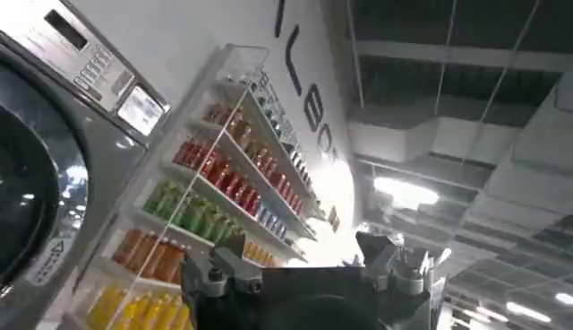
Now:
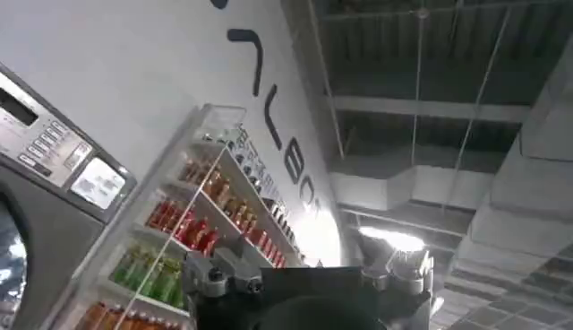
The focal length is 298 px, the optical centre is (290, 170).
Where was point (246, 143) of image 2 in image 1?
[267, 87]
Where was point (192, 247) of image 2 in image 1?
[216, 184]
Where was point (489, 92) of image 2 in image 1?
[529, 37]
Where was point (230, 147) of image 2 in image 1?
[252, 89]
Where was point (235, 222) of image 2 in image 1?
[256, 164]
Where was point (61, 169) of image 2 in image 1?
[109, 95]
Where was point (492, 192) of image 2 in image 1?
[516, 147]
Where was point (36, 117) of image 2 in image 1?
[85, 41]
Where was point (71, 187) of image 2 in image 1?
[118, 113]
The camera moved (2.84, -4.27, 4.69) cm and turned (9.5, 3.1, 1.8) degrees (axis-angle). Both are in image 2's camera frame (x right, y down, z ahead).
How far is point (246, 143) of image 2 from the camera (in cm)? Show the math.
Same point in image 1: (267, 87)
Lens distortion: small
Without the rotation = (267, 87) rotated by (-9.5, -3.1, -1.8) degrees = (250, 139)
Shift in x = 250 - 246 = 4 px, too small to triangulate
Estimated depth ≈ 282.8 cm
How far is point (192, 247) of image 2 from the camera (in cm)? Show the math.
Same point in image 1: (216, 184)
Lens distortion: small
Without the rotation = (216, 184) rotated by (-9.5, -3.1, -1.8) degrees = (198, 238)
Shift in y = 238 - 247 = -9 px, too small to triangulate
Estimated depth ≈ 188.9 cm
